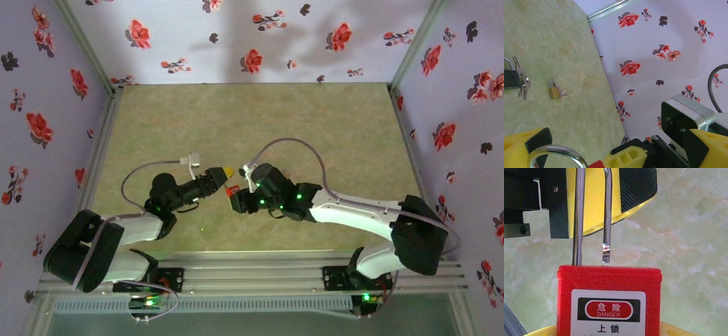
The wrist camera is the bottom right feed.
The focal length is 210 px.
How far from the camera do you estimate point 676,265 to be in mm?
215

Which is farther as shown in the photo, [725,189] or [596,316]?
[725,189]

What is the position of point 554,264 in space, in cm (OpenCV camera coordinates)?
(-8.4, 1.7, 28.2)

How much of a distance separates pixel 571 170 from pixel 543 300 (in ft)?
0.655

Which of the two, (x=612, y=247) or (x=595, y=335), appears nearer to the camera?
(x=595, y=335)

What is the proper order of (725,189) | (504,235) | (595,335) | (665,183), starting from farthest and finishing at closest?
(665,183), (725,189), (504,235), (595,335)

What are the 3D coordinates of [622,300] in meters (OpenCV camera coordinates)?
(0.002, 0.017, 0.074)

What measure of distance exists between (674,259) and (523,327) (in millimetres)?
220

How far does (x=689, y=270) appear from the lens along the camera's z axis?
0.684 ft

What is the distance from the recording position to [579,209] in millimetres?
94

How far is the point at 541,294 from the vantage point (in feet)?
0.910

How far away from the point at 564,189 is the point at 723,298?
16.1 cm

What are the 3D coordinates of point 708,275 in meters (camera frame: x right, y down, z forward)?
(0.085, 0.022, 0.200)

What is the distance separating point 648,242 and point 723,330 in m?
0.109

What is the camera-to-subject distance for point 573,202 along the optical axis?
0.126 meters

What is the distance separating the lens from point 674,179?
241mm

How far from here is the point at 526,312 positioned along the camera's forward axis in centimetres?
28.0

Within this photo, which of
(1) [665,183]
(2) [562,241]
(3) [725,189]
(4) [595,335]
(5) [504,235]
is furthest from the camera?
(2) [562,241]

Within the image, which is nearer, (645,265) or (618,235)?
(645,265)

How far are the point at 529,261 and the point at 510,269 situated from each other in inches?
1.64

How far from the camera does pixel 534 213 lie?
0.327 metres

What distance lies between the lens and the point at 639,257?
0.233m

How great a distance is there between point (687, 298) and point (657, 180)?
0.137 metres
